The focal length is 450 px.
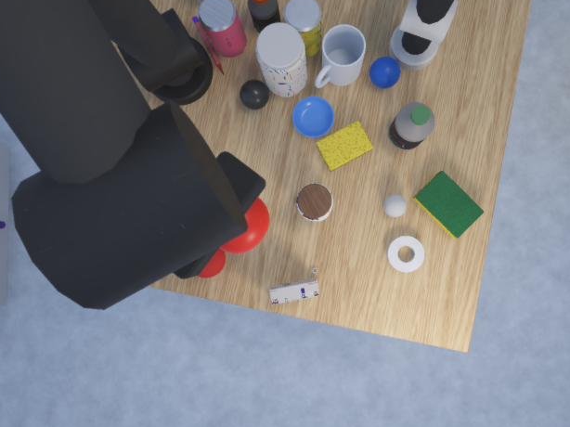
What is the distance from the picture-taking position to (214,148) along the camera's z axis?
0.899 metres

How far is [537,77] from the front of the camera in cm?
164.2

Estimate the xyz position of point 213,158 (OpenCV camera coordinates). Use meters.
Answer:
(-0.054, -0.042, 0.345)

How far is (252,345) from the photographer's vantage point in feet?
5.494

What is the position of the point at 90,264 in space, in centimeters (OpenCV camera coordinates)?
(-11.4, 3.0, 27.4)

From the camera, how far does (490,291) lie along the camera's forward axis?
1615mm

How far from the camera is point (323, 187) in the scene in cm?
76.2

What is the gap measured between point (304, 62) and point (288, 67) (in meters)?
0.058

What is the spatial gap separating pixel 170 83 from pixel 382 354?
48.18 inches

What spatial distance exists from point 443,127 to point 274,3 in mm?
392

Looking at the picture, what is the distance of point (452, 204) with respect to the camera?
2.714 ft

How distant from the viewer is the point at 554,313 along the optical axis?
5.224ft

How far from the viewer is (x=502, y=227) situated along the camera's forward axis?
1.623 meters

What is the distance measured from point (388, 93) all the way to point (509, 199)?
99.2cm

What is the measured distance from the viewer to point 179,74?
810 mm

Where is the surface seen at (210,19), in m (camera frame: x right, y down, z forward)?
(-0.127, -0.332, 0.786)
